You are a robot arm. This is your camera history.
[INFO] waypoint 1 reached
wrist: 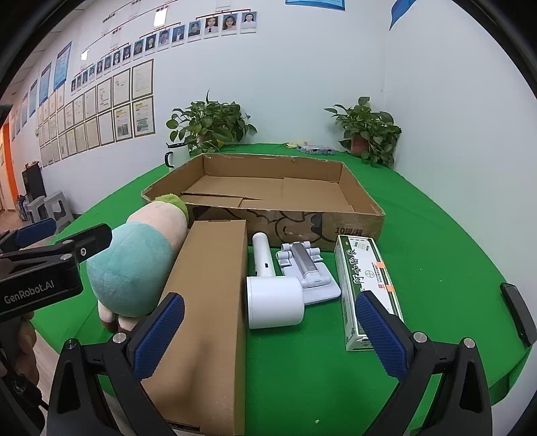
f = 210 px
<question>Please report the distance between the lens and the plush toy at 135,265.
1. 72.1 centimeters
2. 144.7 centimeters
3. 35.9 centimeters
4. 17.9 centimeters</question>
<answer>4</answer>
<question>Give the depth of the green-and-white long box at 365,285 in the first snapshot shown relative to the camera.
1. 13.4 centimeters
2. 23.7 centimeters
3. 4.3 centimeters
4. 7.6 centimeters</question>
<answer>2</answer>
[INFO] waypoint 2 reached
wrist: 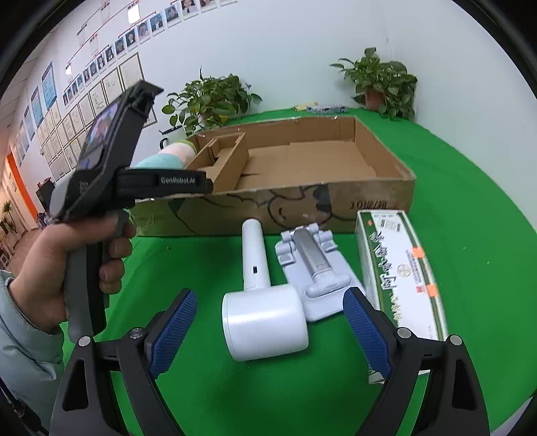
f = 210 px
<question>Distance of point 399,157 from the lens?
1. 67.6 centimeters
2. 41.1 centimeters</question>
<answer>2</answer>
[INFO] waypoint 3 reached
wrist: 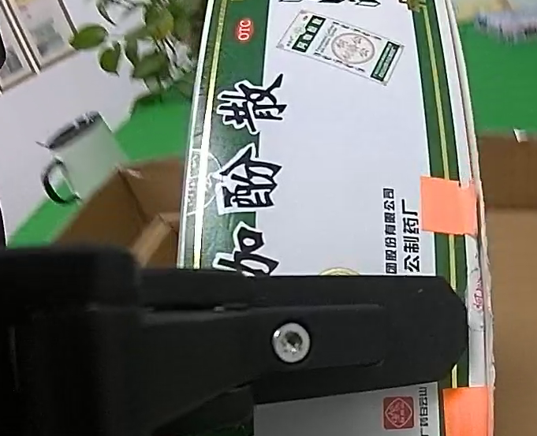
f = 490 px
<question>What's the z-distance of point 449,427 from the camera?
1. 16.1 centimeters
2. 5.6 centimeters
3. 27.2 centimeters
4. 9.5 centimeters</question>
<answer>4</answer>
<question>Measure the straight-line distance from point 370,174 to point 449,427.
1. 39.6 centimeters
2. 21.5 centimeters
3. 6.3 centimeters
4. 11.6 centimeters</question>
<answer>3</answer>
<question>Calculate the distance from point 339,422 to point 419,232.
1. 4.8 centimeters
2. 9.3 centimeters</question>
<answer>1</answer>
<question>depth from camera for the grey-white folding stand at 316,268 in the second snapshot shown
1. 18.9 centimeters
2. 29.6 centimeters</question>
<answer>1</answer>
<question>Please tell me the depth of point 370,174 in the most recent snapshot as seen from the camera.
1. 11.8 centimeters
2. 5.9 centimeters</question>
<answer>1</answer>
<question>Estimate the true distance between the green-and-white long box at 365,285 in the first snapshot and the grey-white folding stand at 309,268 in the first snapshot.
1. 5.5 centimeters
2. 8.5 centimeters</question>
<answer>2</answer>
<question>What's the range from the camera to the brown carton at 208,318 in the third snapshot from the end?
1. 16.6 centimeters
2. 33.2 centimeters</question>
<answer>1</answer>
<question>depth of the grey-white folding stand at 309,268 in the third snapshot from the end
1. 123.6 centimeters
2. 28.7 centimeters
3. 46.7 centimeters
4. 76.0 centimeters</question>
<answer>2</answer>
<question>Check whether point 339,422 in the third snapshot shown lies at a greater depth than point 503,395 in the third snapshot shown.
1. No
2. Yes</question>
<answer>1</answer>
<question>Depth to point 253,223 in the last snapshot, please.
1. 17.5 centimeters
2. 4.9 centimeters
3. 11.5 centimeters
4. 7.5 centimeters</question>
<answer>3</answer>
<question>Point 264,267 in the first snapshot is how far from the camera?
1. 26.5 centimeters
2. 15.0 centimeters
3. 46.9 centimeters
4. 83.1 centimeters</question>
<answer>1</answer>
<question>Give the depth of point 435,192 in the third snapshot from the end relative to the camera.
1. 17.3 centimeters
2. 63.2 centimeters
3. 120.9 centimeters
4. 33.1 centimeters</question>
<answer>2</answer>
